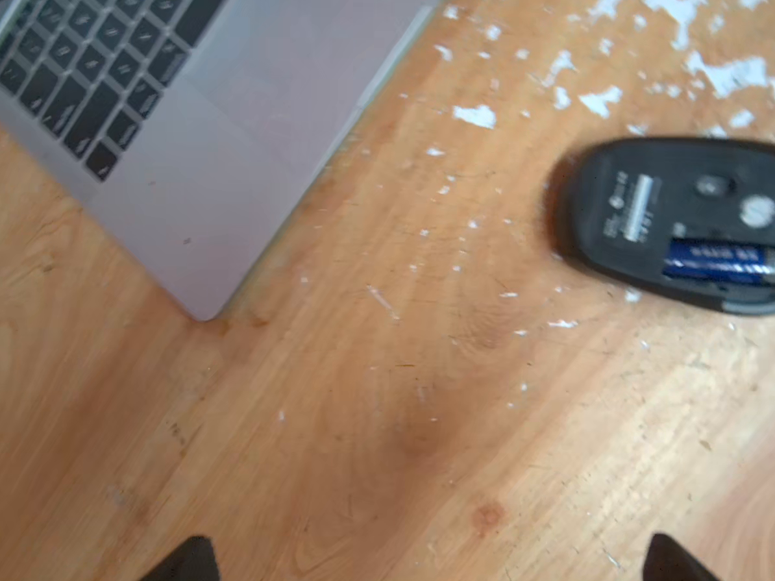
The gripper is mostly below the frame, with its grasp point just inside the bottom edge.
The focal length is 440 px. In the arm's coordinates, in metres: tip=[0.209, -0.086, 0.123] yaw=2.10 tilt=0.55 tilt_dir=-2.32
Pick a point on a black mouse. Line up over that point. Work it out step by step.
Black mouse: at (699, 224)
Where the gripper would land: (464, 441)
Error right in the image ≈ 0.090 m
Error up in the image ≈ 0.083 m
Image right, in the arm's axes = (cos(yaw), sin(yaw)) = (cos(2.10), sin(2.10)) = (-0.505, 0.863)
Image up, in the arm's axes = (-sin(yaw), cos(yaw)) = (-0.863, -0.505)
Move = error right * image right + error up * image up = 0.090 * (-0.505, 0.863) + 0.083 * (-0.863, -0.505) = (-0.117, 0.036) m
New position = tip + move = (0.209, -0.086) + (-0.117, 0.036) = (0.092, -0.050) m
Length of the move = sqrt((-0.117)^2 + 0.036^2) = 0.122 m
Lined up already (within 0.02 m)? 0.122 >= 0.02, so no
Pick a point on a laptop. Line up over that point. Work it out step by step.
Laptop: at (224, 157)
Where the gripper would land: (464, 441)
Error right in the image ≈ -0.118 m
Error up in the image ≈ 0.131 m
Image right, in the arm's axes = (cos(yaw), sin(yaw)) = (cos(2.10), sin(2.10)) = (-0.505, 0.863)
Image up, in the arm's axes = (-sin(yaw), cos(yaw)) = (-0.863, -0.505)
Move = error right * image right + error up * image up = -0.118 * (-0.505, 0.863) + 0.131 * (-0.863, -0.505) = (-0.053, -0.168) m
New position = tip + move = (0.209, -0.086) + (-0.053, -0.168) = (0.156, -0.254) m
Length of the move = sqrt((-0.053)^2 + (-0.168)^2) = 0.176 m
Lined up already (within 0.02 m)? 0.176 >= 0.02, so no
